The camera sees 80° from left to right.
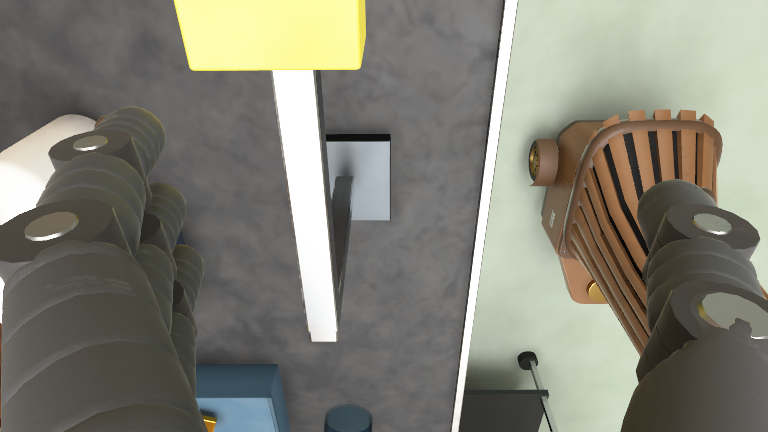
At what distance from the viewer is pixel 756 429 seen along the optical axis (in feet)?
0.212

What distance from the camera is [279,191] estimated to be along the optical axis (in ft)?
1.729

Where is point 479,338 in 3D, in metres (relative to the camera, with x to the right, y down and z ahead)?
(0.394, 0.506, 1.886)

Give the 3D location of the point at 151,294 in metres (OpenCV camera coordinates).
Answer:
(-0.035, 0.012, 0.069)

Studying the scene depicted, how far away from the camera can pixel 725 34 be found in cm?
123.7

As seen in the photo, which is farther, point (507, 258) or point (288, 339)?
point (507, 258)

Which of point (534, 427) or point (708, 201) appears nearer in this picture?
point (708, 201)

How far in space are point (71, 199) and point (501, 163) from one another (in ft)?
4.741

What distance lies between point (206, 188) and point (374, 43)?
0.252 metres

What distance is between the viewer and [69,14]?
0.424 metres

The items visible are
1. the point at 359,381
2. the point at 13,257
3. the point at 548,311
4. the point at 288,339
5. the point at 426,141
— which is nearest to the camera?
the point at 13,257

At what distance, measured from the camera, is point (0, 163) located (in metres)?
0.379

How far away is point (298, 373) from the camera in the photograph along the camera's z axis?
0.703 meters

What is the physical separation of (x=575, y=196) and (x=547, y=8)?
1.642 feet

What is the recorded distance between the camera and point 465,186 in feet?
1.716

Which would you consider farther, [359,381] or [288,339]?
[359,381]

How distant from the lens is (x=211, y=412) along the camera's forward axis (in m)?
0.658

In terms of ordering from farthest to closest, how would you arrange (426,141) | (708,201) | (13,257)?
(426,141) → (708,201) → (13,257)

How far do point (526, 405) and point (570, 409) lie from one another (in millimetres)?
500

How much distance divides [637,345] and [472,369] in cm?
109.2

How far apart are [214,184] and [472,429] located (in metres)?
1.736

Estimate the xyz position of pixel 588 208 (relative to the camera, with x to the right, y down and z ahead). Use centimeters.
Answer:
(51.9, -1.9, 115.9)

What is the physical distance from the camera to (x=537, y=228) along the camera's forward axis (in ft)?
5.201
